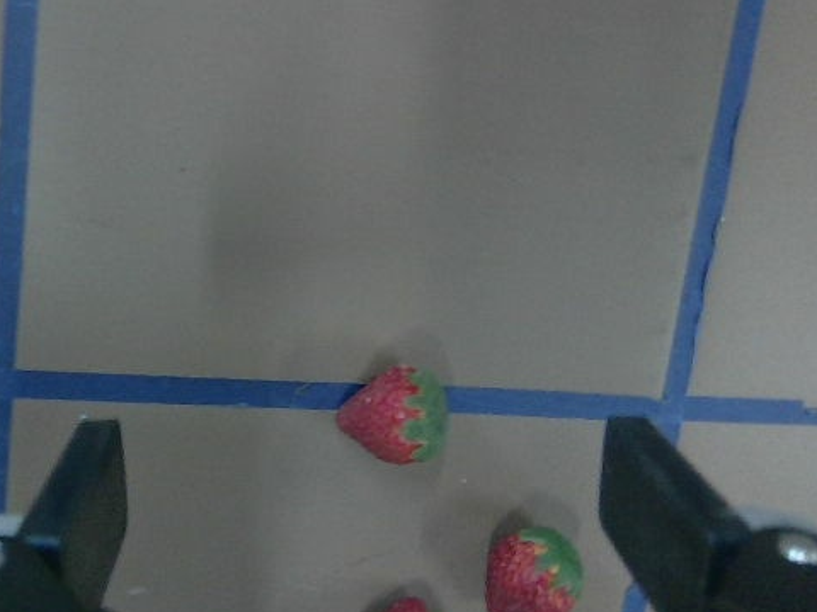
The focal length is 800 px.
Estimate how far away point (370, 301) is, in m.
0.271
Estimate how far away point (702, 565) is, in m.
0.108
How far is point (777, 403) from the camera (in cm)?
29.9
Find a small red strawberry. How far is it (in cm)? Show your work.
Position in the image: (533, 570)
Endpoints: (487, 576), (581, 576)
Apparent size = 581 - 487 = 94 px
Physical size ~ 3.1 cm
Depth = focal length * physical size / apparent size = 800 * 3.1 / 94 = 26.4 cm
